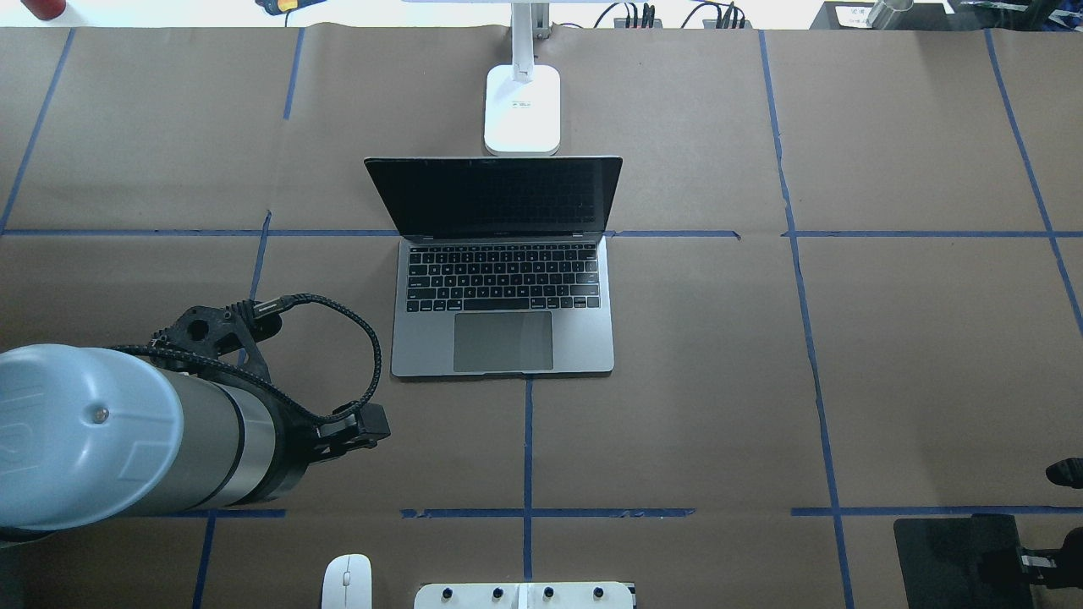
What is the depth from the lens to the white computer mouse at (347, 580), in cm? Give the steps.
Edges: (322, 580), (372, 580)
Real size ≈ 5.9 cm
Apparent size = 372 − 322 = 50 px
Focal length ≈ 590 px
Depth = focal length × real size ÷ apparent size = 590 × 5.9 ÷ 50 = 69.6 cm
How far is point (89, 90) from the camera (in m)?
0.984
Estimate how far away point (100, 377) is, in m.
0.246
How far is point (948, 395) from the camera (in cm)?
81.5
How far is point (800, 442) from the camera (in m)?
0.790
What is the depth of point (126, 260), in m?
0.870
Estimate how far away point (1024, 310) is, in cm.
86.0
